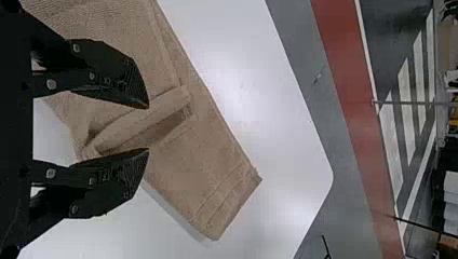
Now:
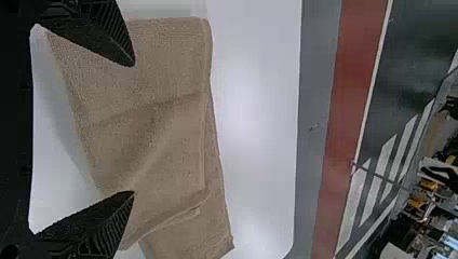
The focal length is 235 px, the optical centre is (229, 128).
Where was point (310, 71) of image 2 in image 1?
[290, 24]
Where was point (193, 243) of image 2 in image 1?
[212, 180]
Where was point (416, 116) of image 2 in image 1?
[420, 33]
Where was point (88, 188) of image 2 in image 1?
[53, 124]
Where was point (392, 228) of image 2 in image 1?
[444, 154]
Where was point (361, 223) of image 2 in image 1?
[409, 162]
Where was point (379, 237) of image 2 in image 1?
[435, 169]
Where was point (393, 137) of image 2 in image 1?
[405, 62]
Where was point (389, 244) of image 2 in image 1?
[448, 173]
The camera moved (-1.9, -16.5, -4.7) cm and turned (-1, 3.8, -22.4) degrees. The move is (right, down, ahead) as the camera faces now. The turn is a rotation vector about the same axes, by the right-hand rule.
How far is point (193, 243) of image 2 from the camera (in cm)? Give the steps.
In image 1: (212, 180)
Lens distortion: small
Corrected for the turn = (212, 180) rotated by (1, -3.8, 22.4) degrees = (179, 163)
Disparity in y = 163 - 243 = -80 px
Pixels from centre = 163 - 128 = 35 px
Depth = (focal length · move down - pixels from centre · move ahead) / disparity = (235 · (-16.5) - 35 · (-4.7)) / (-80) = (-3877.5 - (-164.5)) / (-80) = -3713 / (-80) = 46.4 cm
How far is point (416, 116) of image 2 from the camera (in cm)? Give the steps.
In image 1: (420, 33)
Lens distortion: small
Corrected for the turn = (420, 33) rotated by (1, -3.8, 22.4) degrees = (417, 107)
Disparity in y = 107 - 116 = -9 px, too small to triangulate
Estimated depth ≈ 442.9 cm
